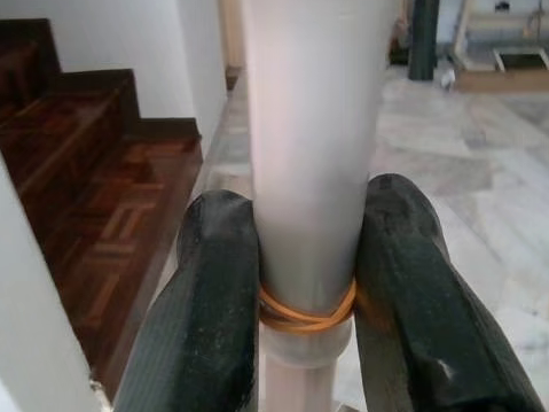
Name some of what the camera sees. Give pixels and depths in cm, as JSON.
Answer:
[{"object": "pale grey broom handle", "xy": [311, 86], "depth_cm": 6.3}]

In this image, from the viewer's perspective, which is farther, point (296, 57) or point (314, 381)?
point (314, 381)

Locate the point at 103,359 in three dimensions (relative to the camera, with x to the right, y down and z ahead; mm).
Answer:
(-304, 272, 839)

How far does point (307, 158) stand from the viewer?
7.0 centimetres

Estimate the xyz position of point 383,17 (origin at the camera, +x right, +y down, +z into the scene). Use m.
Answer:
(0.015, -0.025, 0.062)

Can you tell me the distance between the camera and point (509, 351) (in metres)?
0.064

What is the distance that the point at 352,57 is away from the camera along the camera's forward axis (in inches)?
2.46

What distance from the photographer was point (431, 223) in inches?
3.23

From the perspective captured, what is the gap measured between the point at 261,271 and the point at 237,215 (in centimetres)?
1.2

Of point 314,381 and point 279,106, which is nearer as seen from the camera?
point 279,106

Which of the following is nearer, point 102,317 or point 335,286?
point 335,286

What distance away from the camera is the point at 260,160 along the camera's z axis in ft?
0.243

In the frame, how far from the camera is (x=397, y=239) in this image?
0.247ft

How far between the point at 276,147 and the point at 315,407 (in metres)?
0.082

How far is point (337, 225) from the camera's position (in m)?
0.078

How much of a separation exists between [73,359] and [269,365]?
0.783 m

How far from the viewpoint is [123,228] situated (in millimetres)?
1122
